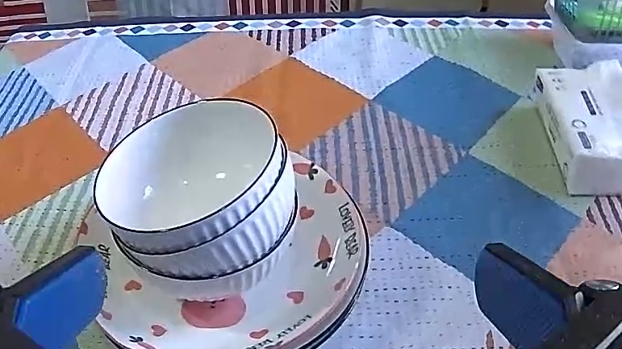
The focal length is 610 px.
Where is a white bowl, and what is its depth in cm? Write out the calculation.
Pixel: (204, 163)
Endpoints: (110, 224), (273, 122)
Apparent span = sqrt((273 - 110)^2 + (224 - 122)^2) = 192 px
Actual span ≈ 11.2 cm
Distance from the camera = focal length * actual span / apparent span = 610 * 11.2 / 192 = 35.6 cm
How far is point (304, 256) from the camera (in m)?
0.420
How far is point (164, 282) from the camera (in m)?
0.338
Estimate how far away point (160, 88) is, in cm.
65.6
